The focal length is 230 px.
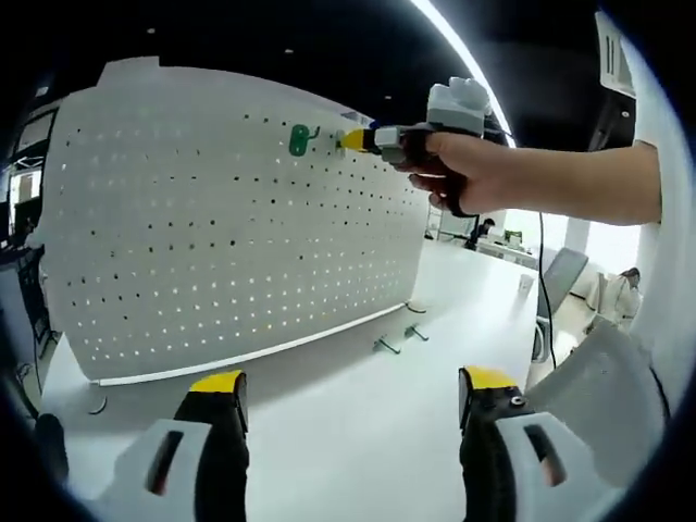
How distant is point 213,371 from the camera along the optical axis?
264 mm

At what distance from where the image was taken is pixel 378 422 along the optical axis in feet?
0.765

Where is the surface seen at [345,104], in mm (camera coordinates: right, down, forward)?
(-91, -2489, 2935)

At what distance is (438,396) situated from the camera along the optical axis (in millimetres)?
279

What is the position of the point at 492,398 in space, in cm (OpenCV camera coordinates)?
(5.6, 5.3, 6.8)

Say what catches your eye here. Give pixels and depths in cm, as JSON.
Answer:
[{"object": "white table", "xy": [359, 424], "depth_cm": 22.9}, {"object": "white pegboard mounting plate", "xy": [218, 218], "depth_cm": 23.0}]

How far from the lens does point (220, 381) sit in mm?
85

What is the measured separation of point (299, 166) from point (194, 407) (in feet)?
0.946

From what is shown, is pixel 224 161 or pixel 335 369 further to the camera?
pixel 335 369

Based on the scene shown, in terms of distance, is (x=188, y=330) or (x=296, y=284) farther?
(x=296, y=284)

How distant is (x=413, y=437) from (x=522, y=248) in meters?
3.957

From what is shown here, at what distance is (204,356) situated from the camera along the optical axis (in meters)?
0.256

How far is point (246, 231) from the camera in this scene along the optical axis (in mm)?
259

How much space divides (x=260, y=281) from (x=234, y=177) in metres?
0.139

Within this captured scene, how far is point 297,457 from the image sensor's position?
0.564 feet

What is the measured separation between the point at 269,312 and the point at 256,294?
3.9 cm

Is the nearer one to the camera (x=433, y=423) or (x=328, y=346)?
(x=433, y=423)

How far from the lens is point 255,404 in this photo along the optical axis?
23.2 cm
